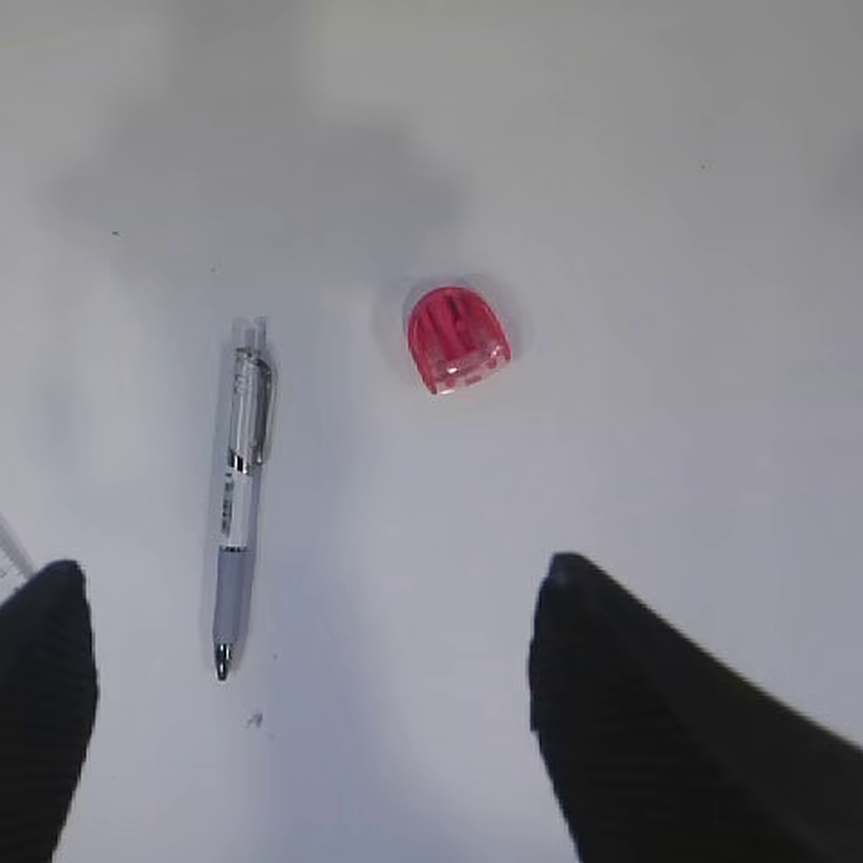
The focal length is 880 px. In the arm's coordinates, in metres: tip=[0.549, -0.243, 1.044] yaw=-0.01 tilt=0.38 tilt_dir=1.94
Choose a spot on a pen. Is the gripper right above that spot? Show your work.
Pen: at (252, 373)
Going straight down, the gripper lands at: (382, 411)
Offset right in the picture: about -0.054 m
Offset up in the picture: about 0.016 m
Picture right, in the arm's axes = (cos(yaw), sin(yaw)) = (cos(-0.01), sin(-0.01)) = (1.000, -0.010)
Picture up, in the arm's axes = (-sin(yaw), cos(yaw)) = (0.010, 1.000)
Move = offset right * picture right + offset up * picture up = -0.054 * (1.000, -0.010) + 0.016 * (0.010, 1.000) = (-0.054, 0.017) m
New position = tip + move = (0.549, -0.243) + (-0.054, 0.017) = (0.495, -0.226) m
Length of the move = sqrt((-0.054)^2 + 0.017^2) = 0.057 m
Lined up (within 0.02 m)? 0.057 >= 0.02, so no
